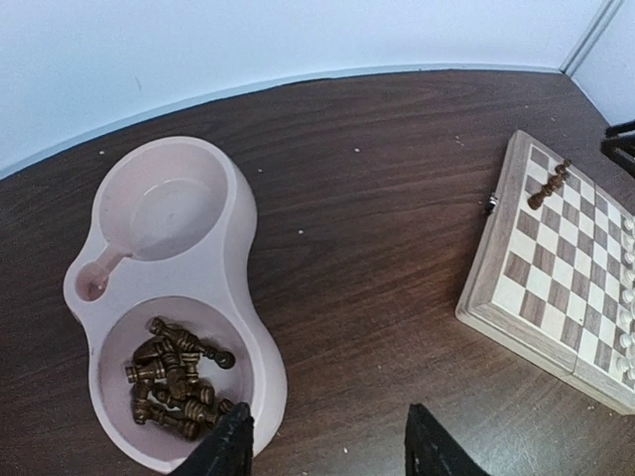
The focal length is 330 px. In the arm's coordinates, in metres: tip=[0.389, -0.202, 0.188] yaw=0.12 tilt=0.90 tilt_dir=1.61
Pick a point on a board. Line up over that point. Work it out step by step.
Board: at (548, 283)
Going straight down, the gripper lands at: (305, 410)
Error right in the image ≈ 0.246 m
Error up in the image ≈ 0.108 m
Image right, in the arm's axes = (cos(yaw), sin(yaw)) = (cos(0.12), sin(0.12)) = (0.993, 0.120)
Image up, in the arm's axes = (-sin(yaw), cos(yaw)) = (-0.120, 0.993)
Move = error right · image right + error up · image up = 0.246 · (0.993, 0.120) + 0.108 · (-0.120, 0.993) = (0.231, 0.137) m
New position = tip + move = (0.389, -0.202) + (0.231, 0.137) = (0.620, -0.065) m
Distance to move = √(0.231² + 0.137²) = 0.269 m
Lined up to begin with (within 0.02 m)? 0.269 ≥ 0.02, so no
